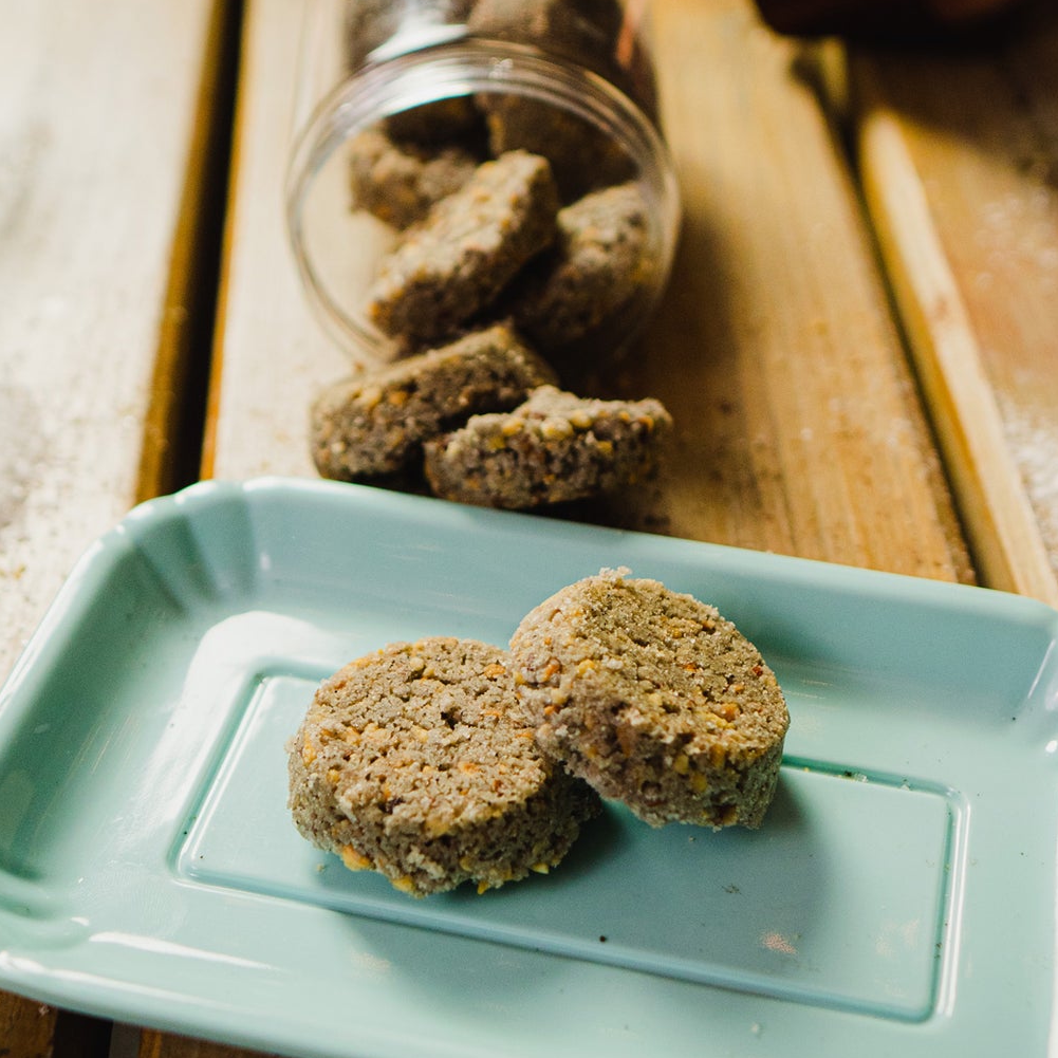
**Of the light blue ceramic tray at pixel x=638, y=940 and the tipped-over glass jar at pixel x=479, y=96, which sits deeper in the scene?**
tipped-over glass jar

**The cookie on tray at pixel x=432, y=772 is how far from the camera, in inches? Roughly is fine. Just the number.**
11

**For the point at x=390, y=576 and the point at x=1017, y=96, whose distance to the camera is larger?**
point at x=1017, y=96

**Find which of the point at x=17, y=234 and the point at x=20, y=581 lies farther from the camera.**
point at x=17, y=234

**I'm wondering how far the point at x=20, y=581 is from the point at x=17, y=234. Report lengths in inches. Roughly is fine. Just the number.**
4

**How far off is the light blue ceramic tray at pixel x=638, y=940 from the tipped-over glass jar at pixel x=479, y=96, in inches? Roughly is fine. Just the number.**
7

